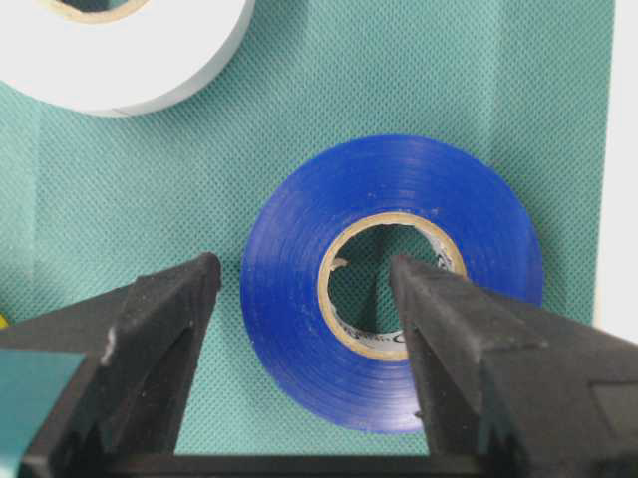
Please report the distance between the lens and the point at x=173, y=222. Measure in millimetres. 173
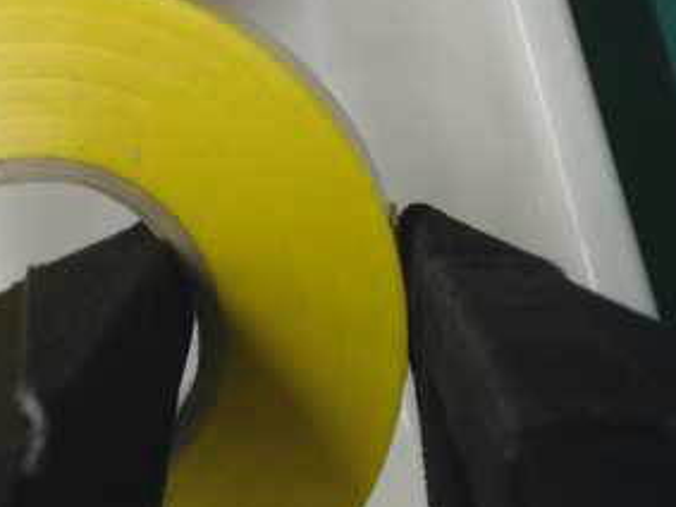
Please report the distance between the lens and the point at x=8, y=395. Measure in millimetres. 98
